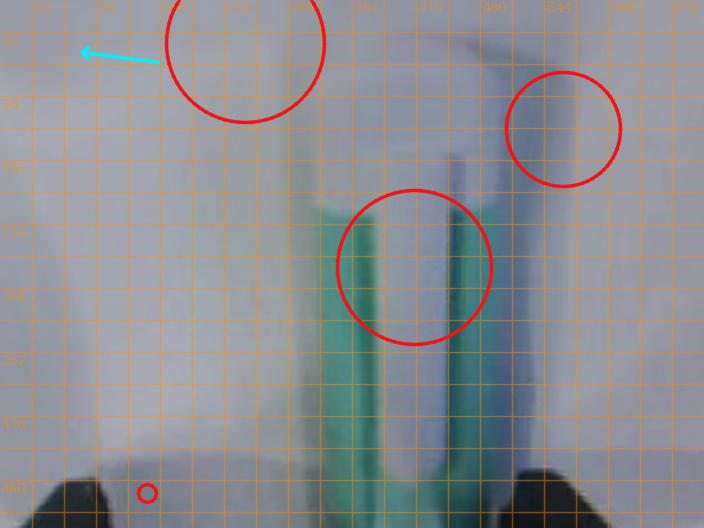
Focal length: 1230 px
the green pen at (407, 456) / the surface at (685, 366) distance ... 30 millimeters
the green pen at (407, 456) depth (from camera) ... 110 millimeters
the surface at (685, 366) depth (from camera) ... 121 millimeters
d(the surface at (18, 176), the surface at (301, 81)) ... 27 millimeters
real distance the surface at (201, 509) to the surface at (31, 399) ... 21 millimeters
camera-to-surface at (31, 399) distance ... 119 millimeters
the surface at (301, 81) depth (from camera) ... 108 millimeters
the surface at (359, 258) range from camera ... 105 millimeters
